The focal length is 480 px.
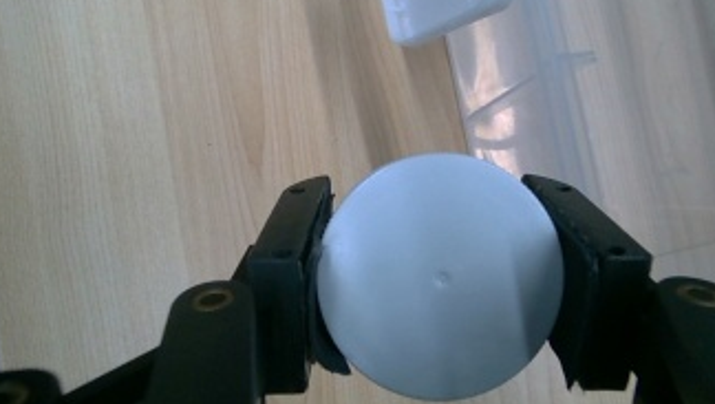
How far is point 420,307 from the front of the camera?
79 millimetres

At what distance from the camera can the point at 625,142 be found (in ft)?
0.837

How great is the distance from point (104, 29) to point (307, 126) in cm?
10.4

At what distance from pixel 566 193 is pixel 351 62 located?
0.170 m

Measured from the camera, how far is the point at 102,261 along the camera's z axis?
0.734 ft

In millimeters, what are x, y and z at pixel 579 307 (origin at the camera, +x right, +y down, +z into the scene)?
(35, 17, 74)

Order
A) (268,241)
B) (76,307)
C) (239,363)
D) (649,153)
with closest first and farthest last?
(239,363), (268,241), (76,307), (649,153)

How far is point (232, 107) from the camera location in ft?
0.762

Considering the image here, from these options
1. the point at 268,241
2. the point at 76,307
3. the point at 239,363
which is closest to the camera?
the point at 239,363

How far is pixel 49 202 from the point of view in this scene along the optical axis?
222 mm

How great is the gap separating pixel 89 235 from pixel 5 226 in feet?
0.113

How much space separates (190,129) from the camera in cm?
23.0

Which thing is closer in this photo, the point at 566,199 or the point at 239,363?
the point at 239,363

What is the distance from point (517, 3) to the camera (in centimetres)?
25.1

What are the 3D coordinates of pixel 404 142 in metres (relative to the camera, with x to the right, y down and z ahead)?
(0.024, -0.030, 0.242)

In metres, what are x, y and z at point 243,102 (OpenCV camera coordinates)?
(-0.054, -0.048, 0.233)

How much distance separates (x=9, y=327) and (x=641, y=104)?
1.084 ft

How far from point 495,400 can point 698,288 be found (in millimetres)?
198

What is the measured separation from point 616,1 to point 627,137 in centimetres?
7.9

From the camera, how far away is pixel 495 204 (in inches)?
3.14

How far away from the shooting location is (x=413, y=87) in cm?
24.3

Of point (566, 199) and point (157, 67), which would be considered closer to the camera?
point (566, 199)

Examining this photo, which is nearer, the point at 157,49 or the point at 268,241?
the point at 268,241
